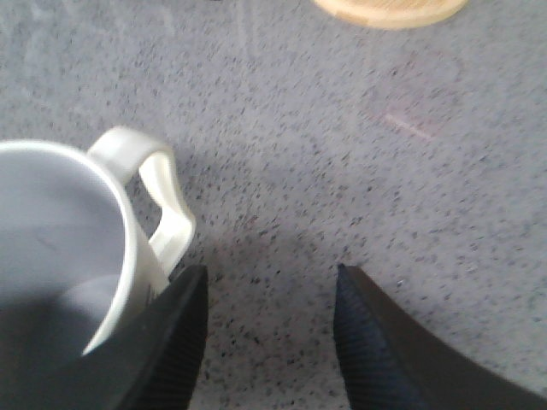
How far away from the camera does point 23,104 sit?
0.28 m

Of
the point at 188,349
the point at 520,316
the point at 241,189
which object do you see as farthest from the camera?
the point at 241,189

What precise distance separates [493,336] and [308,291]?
0.277 feet

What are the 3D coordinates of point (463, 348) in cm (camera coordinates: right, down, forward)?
(8.6, 6.9, 18.9)

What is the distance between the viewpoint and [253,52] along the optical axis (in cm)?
29.8

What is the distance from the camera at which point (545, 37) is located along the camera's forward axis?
0.972 ft

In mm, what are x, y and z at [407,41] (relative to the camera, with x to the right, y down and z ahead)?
(96, -108, 298)

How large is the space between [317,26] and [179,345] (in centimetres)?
27.8

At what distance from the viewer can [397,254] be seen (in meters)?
0.21

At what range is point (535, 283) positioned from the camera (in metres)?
0.20

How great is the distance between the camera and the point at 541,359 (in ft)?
0.61

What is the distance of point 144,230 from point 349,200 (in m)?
0.11

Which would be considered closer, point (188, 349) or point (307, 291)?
point (188, 349)

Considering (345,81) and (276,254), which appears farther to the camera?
(345,81)

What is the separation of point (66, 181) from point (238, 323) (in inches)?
3.99

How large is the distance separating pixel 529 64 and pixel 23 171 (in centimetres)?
30.2

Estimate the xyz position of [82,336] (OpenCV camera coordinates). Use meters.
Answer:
(-0.086, 0.065, 0.194)

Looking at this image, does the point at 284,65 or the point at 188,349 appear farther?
the point at 284,65

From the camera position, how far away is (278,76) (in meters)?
0.28

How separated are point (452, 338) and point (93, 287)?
0.562 ft

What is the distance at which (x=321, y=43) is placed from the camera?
30.1 cm

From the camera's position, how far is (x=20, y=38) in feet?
1.02

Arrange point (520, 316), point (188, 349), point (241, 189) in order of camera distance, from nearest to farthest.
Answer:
point (188, 349), point (520, 316), point (241, 189)
